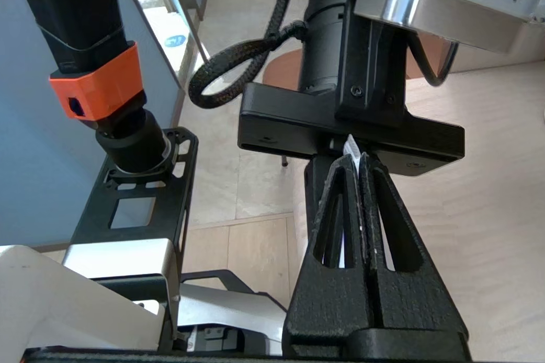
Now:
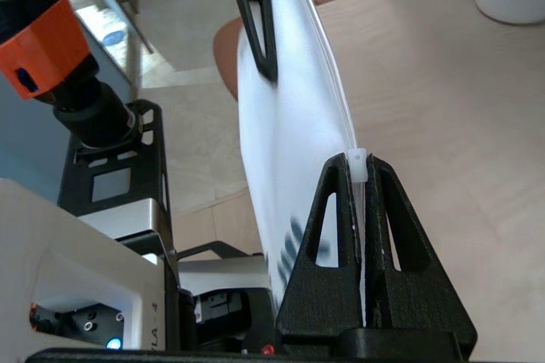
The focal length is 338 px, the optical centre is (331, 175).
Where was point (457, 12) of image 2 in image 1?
[523, 125]
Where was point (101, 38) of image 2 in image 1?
[164, 39]
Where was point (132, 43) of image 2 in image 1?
[190, 48]
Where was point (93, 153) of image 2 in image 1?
[124, 177]
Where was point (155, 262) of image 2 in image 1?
[155, 311]
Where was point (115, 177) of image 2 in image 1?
[139, 204]
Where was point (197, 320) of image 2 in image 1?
[189, 350]
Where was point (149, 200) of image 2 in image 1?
[165, 241]
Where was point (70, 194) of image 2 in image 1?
[92, 215]
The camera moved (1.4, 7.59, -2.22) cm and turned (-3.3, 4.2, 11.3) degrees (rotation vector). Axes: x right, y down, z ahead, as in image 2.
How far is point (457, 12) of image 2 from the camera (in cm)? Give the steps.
In image 1: (523, 125)
Lens distortion: small
Without the rotation = (523, 125) rotated by (3.3, -4.2, -11.3) degrees = (479, 74)
Shift in y = 74 - 12 = 62 px
Pixels from centre = 74 - 175 = -101 px
Depth = (focal length * move down - pixels from centre * move ahead) / shift = (338 * 7.59 - (-101) * (-2.22)) / 62 = (2565.42 - 224.22) / 62 = 2341.2 / 62 = 37.8 cm
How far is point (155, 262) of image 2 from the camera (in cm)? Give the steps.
In image 1: (155, 311)
Lens distortion: small
Without the rotation = (155, 311) rotated by (3.3, -4.2, -11.3) degrees = (156, 328)
Shift in y = 328 - 262 = 66 px
Pixels from centre = 328 - 175 = 153 px
Depth = (focal length * move down - pixels from centre * move ahead) / shift = (338 * 7.59 - 153 * (-2.22)) / 66 = (2565.42 - (-339.66)) / 66 = 2905.08 / 66 = 44.0 cm
